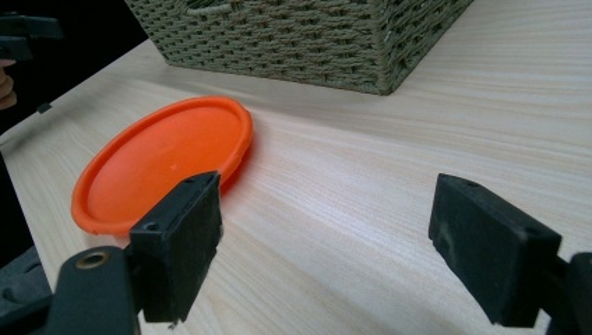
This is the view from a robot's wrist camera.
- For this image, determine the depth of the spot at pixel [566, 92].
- 16.8 cm
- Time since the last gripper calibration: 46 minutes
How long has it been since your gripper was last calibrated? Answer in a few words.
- 46 minutes
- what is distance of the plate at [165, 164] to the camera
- 25.2 cm
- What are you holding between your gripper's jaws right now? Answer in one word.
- Nothing
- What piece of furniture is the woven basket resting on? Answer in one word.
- Table
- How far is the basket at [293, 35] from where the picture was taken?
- 24.3 cm
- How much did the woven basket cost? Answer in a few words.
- Can't tell from the photo
